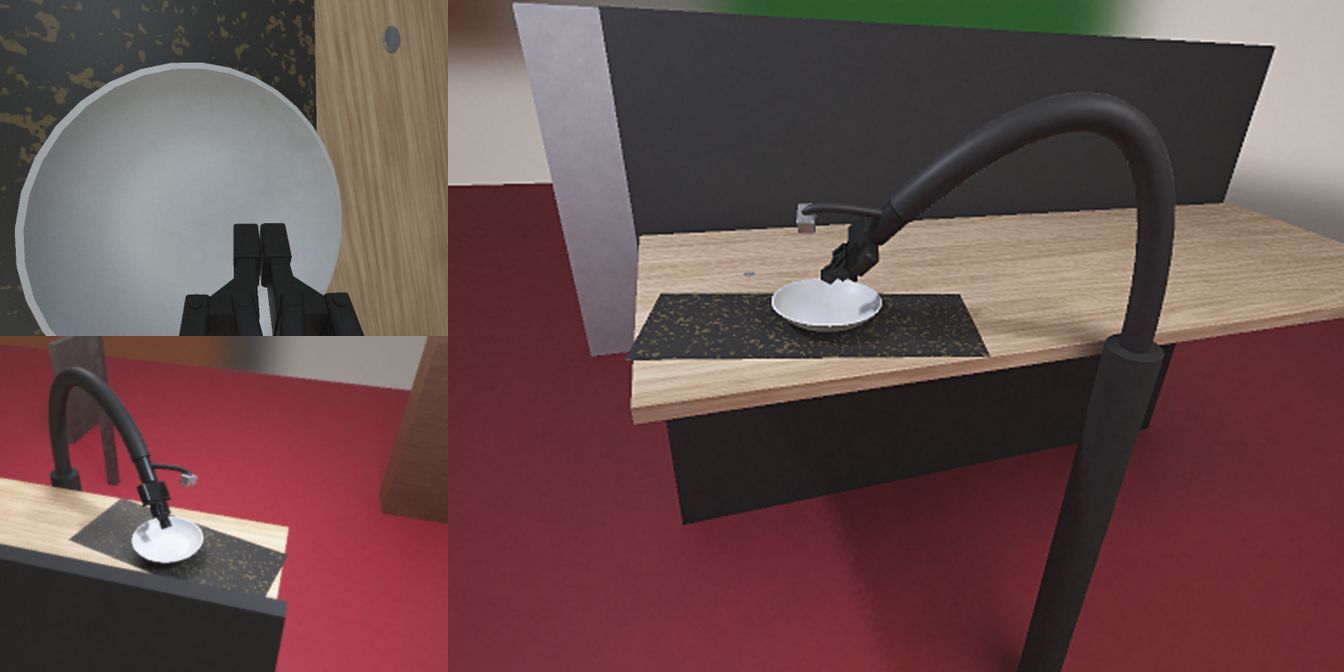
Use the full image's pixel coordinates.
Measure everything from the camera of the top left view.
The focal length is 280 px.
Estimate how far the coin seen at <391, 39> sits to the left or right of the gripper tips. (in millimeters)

Just about 129mm to the right.

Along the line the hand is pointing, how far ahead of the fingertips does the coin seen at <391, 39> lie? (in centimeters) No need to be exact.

Looks like 20cm.

